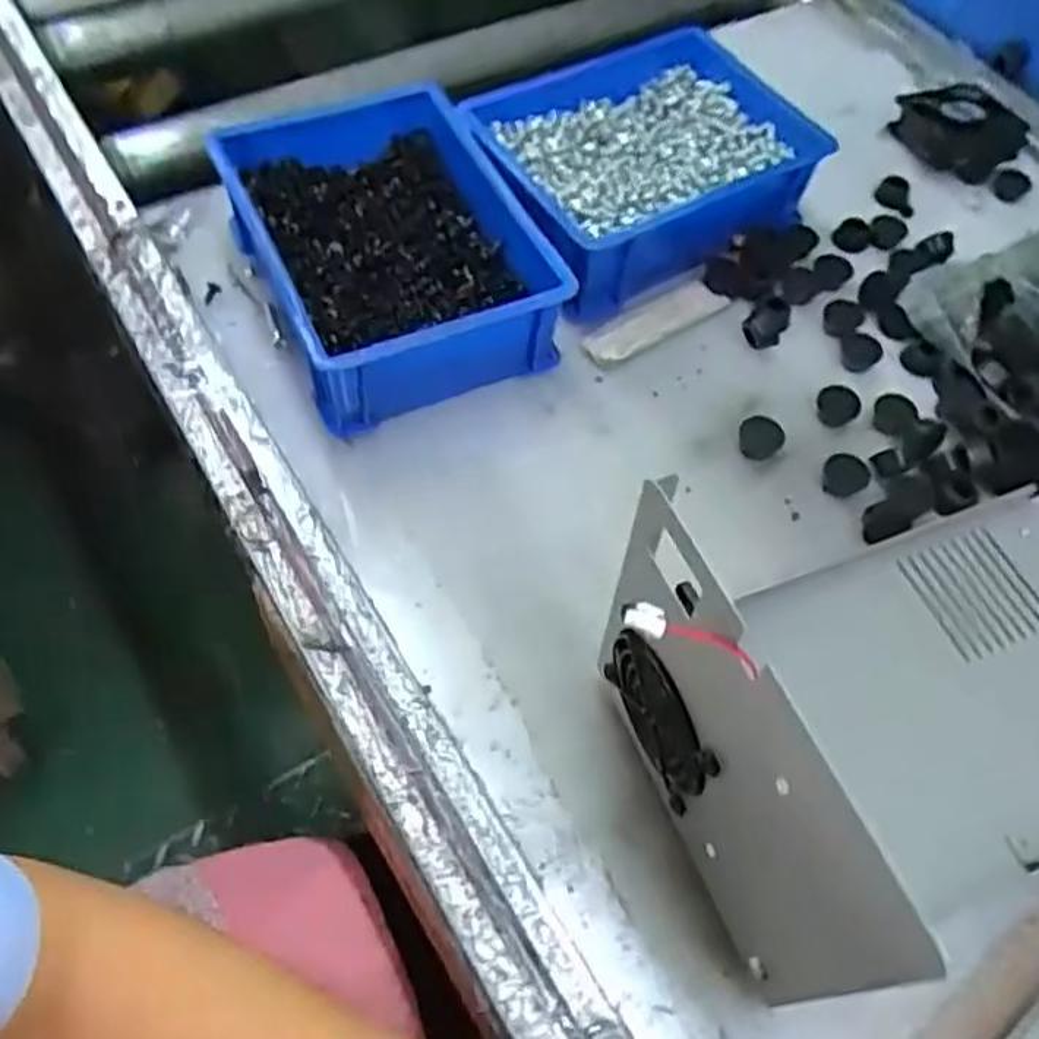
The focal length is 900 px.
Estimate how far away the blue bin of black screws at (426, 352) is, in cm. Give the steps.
Edge pixels: (352, 101), (452, 397)
Actual size ≈ 18.4 cm
Size in pixels = √((452 - 352)² + (397 - 101)²) = 312 px
Depth = focal length × actual size / size in pixels = 900 × 18.4 / 312 = 53.1 cm
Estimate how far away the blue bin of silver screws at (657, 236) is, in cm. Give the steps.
Edge pixels: (529, 215), (771, 87)
Actual size ≈ 17.7 cm
Size in pixels = √((771 - 529)² + (215 - 87)²) = 274 px
Depth = focal length × actual size / size in pixels = 900 × 17.7 / 274 = 58.1 cm
